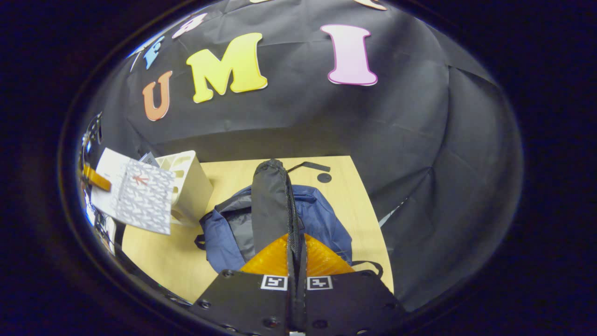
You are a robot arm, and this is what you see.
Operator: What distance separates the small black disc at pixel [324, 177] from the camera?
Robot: Close to 58.9 cm.
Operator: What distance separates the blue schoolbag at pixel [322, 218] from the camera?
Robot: Close to 39.3 cm.
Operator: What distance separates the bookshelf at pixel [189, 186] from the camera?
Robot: Close to 42.1 cm.
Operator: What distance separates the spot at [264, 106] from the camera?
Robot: Close to 49.7 cm.
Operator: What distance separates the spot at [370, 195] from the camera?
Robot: Close to 78.1 cm.
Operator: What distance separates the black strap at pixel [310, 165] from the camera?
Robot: Close to 64.9 cm.
